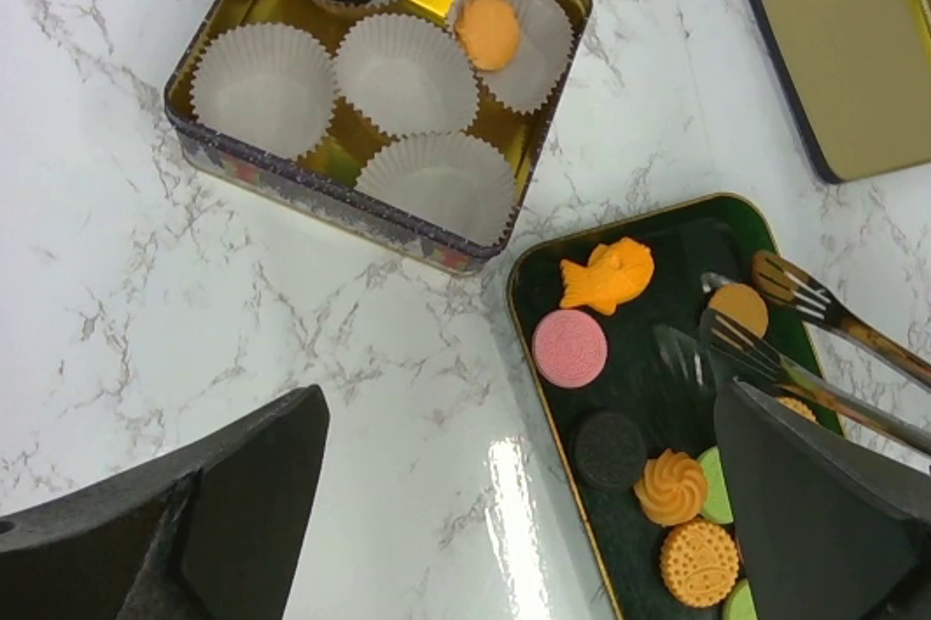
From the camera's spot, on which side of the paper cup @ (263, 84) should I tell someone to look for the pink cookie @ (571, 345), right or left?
right
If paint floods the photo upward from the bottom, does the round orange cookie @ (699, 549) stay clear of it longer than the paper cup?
no
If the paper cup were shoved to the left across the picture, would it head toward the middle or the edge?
the edge
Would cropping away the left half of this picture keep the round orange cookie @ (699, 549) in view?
yes
